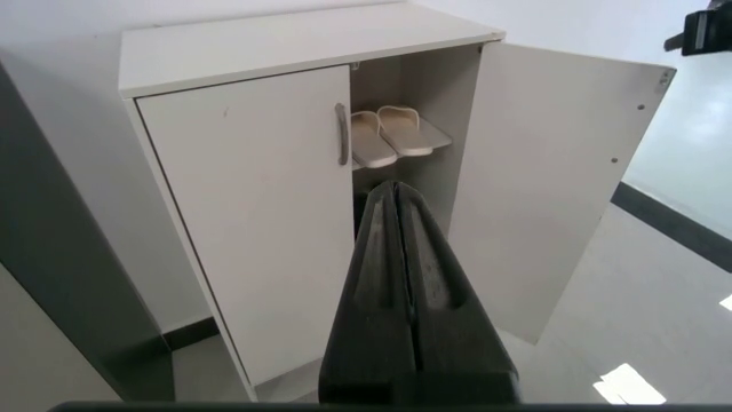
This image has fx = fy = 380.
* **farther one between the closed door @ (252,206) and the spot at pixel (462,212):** spot at pixel (462,212)
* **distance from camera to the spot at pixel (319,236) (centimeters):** 59.6
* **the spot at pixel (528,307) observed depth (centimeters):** 76.0
